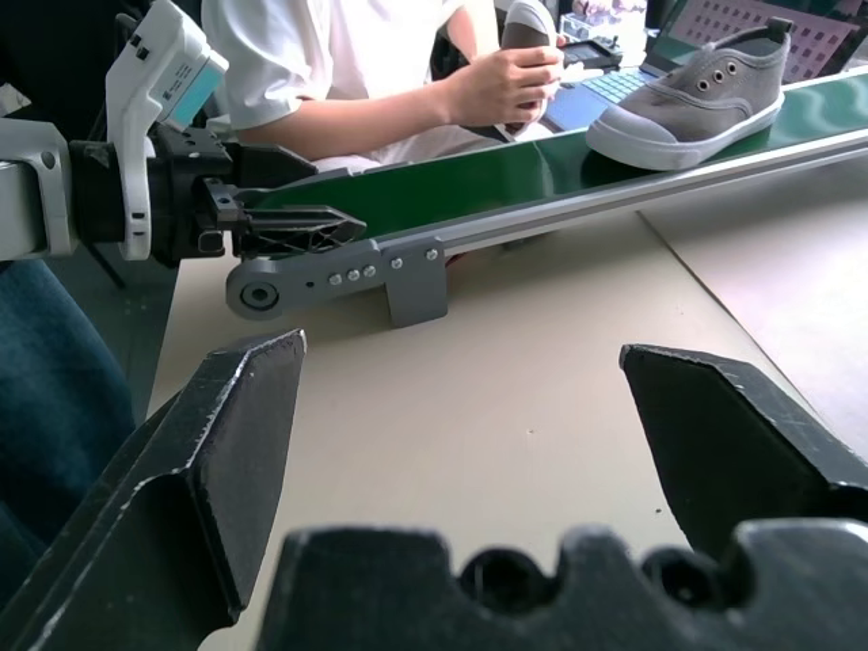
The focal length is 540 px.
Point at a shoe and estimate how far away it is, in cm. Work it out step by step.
Pixel: (692, 98)
Edges: (602, 155), (787, 61)
Size in the image = √((787 − 602)² + (155 − 61)²) = 208 px
True size ≈ 13.0 cm
Distance = focal length × true size ÷ size in the image = 540 × 13.0 ÷ 208 = 33.8 cm
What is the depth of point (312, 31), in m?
0.637
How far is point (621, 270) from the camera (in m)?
0.373
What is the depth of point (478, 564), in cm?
5.1
